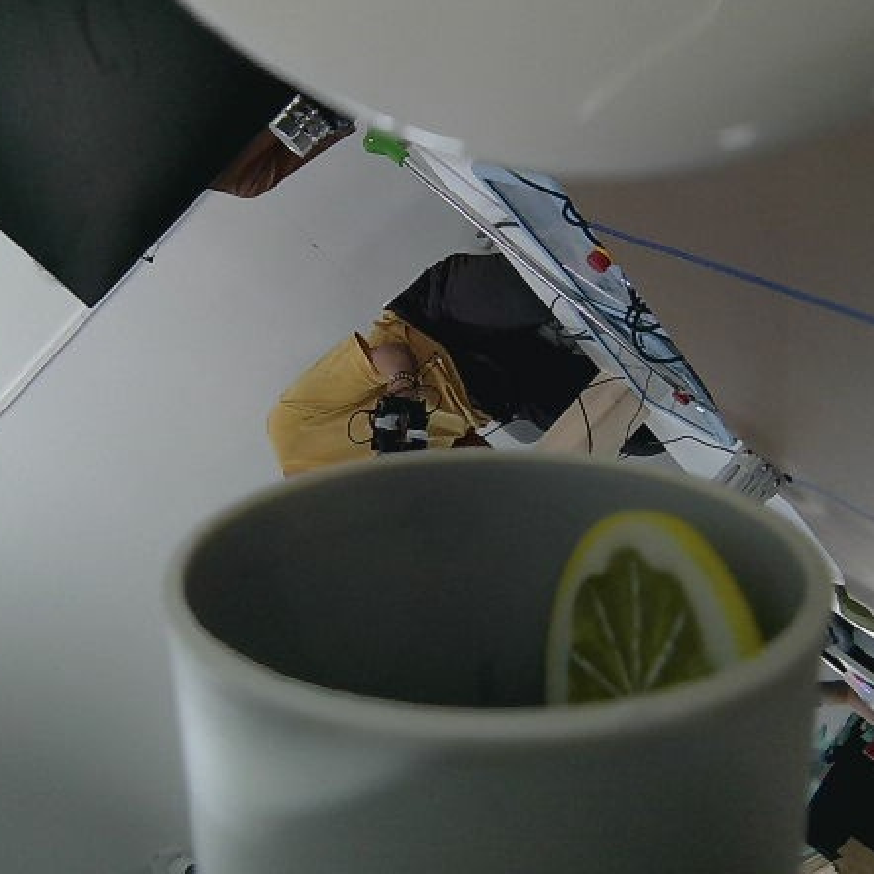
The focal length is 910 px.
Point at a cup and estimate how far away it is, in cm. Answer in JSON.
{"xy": [472, 757], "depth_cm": 8.6}
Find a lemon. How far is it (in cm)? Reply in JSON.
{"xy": [647, 621], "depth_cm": 13.7}
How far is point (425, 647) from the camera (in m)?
0.16
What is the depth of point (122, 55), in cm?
69.6
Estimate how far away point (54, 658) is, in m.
2.88
